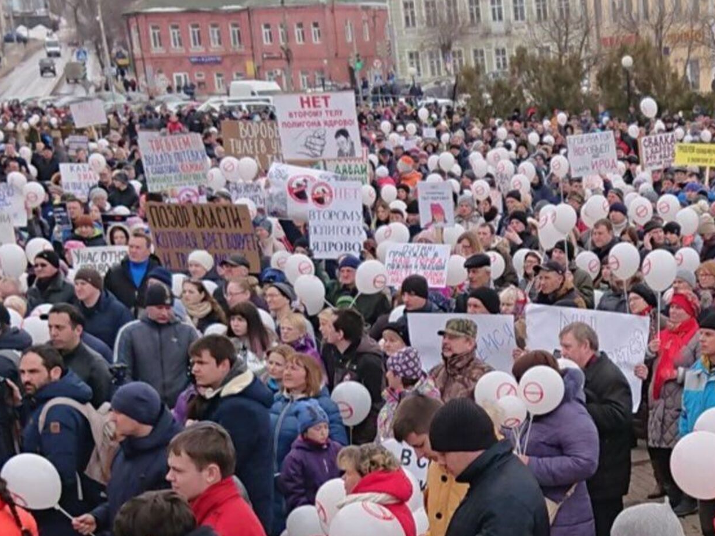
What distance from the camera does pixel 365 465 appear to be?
4823 millimetres

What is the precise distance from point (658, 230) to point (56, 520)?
23.1ft

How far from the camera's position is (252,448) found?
5.79 meters

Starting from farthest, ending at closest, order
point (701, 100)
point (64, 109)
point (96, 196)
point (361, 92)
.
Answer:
point (361, 92) > point (64, 109) > point (701, 100) > point (96, 196)

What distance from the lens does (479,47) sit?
77.6 metres

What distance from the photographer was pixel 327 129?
1543 centimetres

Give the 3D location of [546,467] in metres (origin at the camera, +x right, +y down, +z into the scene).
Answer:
(0.84, 0.89, 5.61)

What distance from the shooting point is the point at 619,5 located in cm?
6414

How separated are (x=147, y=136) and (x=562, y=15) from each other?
45361mm

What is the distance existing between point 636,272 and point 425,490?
4.70 m

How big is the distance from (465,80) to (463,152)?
15.3 meters

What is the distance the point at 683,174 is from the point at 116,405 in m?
13.1

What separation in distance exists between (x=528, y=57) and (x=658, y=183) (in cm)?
2225

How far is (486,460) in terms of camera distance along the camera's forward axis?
14.0 ft

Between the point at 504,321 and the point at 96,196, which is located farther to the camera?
the point at 96,196

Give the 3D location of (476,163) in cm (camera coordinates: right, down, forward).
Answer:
(187, -165, 1986)

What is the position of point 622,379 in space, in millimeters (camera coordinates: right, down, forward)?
(1370, 578, 6485)

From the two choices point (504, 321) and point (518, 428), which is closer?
point (518, 428)

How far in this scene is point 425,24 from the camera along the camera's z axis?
7864 cm

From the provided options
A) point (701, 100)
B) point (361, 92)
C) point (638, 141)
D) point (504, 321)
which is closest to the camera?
point (504, 321)

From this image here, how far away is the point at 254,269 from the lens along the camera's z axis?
1113 cm

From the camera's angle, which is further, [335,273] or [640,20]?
[640,20]

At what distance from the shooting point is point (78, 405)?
5865mm
